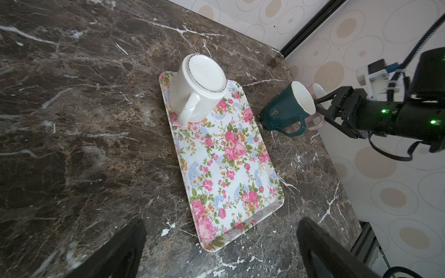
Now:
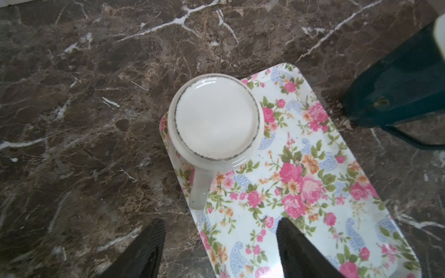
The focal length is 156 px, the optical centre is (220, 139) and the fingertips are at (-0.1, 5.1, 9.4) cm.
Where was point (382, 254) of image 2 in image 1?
[269, 192]
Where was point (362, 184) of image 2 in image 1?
[264, 153]
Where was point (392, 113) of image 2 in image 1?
[278, 120]
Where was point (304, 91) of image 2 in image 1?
[243, 100]
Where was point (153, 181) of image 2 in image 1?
[143, 109]
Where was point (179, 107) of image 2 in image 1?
[191, 60]
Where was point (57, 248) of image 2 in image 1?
[48, 122]
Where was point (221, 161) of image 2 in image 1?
[207, 90]
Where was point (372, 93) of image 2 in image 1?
[272, 108]
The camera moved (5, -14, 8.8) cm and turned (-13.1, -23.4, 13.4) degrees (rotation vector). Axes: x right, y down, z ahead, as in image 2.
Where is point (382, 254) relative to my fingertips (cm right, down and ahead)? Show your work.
Same point in image 1: (269, 192)
Lens distortion: small
Without the rotation = (269, 192) rotated by (13.1, 23.4, -13.4) degrees = (360, 139)
Shift in y = 139 − 254 = -115 px
Pixels from centre = 139 − 139 = 0 px
Depth = (focal length × move down − pixels from centre × move ahead) ÷ shift = (156 × (-14) − 0 × 8.8) ÷ (-115) = (-2184 − 0) ÷ (-115) = -2184 ÷ (-115) = 19.0 cm
Right of the camera ≈ 19.8 cm
Down from the camera ≈ 13.2 cm
From the fingertips = (right, down, depth) − fingertips = (19.8, 13.2, 19.0) − (-0.1, 5.1, 9.4) = (19.9, 8.1, 9.6) cm
Between the fingers? no
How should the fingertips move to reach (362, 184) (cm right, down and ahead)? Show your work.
Same point in image 1: (264, 153)
Lens distortion: small
Without the rotation = (264, 153) rotated by (13.1, 23.4, -13.4) degrees = (346, 94)
Shift in y = 94 − 184 = -90 px
Pixels from centre = 94 − 139 = -45 px
Depth = (focal length × move down − pixels from centre × move ahead) ÷ shift = (156 × (-14) − (-45) × 8.8) ÷ (-90) = (-2184 − (-396)) ÷ (-90) = -1788 ÷ (-90) = 19.9 cm
Right of the camera ≈ 18.1 cm
Down from the camera ≈ 5.4 cm
From the fingertips = (right, down, depth) − fingertips = (18.1, 5.4, 19.9) − (-0.1, 5.1, 9.4) = (18.2, 0.3, 10.5) cm
Between the fingers? no
